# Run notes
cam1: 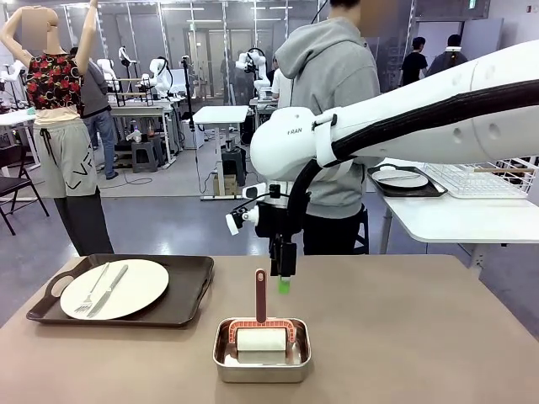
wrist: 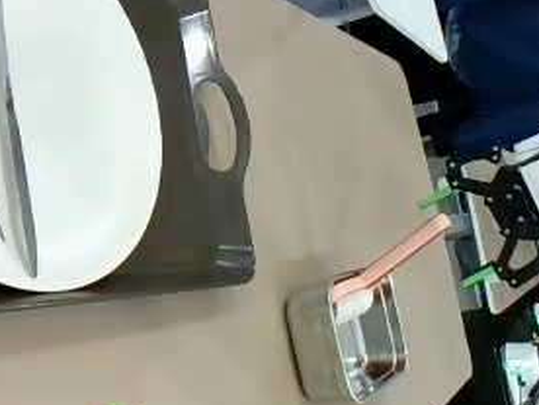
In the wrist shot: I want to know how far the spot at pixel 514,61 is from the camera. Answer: Depth: 188 cm.
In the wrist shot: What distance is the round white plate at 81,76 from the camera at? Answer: 48 cm from the camera.
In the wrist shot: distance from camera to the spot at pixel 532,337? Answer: I'd estimate 233 cm.
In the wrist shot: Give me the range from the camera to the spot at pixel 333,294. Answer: Depth: 66 cm.
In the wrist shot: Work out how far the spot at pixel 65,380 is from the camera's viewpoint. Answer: 42 cm.
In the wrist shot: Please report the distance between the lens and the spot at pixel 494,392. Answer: Around 197 cm.
